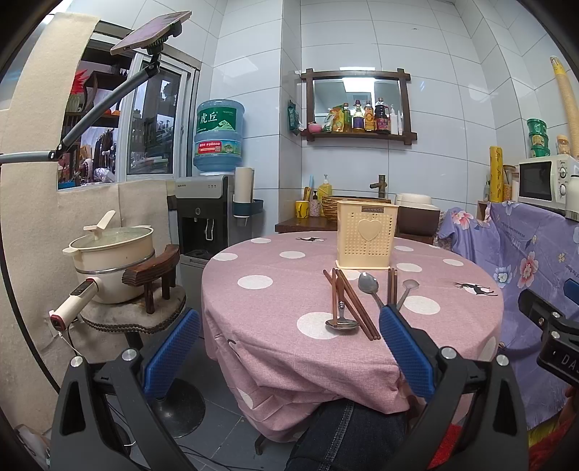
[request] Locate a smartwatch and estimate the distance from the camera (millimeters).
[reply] No smartwatch visible.
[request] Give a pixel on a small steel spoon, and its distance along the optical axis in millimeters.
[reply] <408, 288>, 386 millimeters
